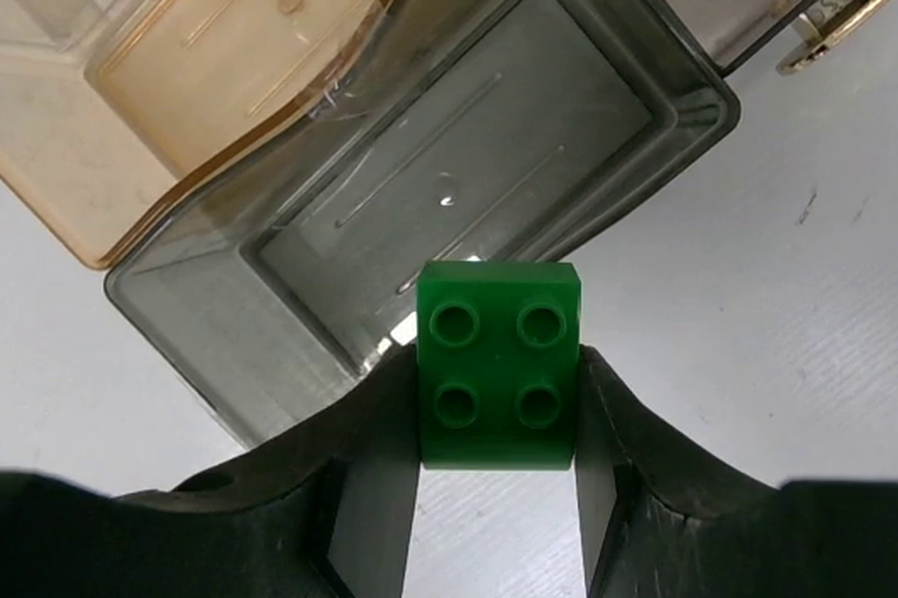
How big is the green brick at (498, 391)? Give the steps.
Real size ≈ 4.2 cm
Edge pixels: (498, 263), (498, 468)
Size in the image = 468 - 263 = 205 px
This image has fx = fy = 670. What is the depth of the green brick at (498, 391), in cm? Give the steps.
Distance = focal length × real size / size in the image = 670 × 4.2 / 205 = 13.7 cm
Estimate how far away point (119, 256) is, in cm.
18.1
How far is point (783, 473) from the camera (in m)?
0.243
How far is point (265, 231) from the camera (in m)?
0.242
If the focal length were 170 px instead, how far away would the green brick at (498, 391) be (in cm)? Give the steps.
Distance = focal length × real size / size in the image = 170 × 4.2 / 205 = 3.5 cm
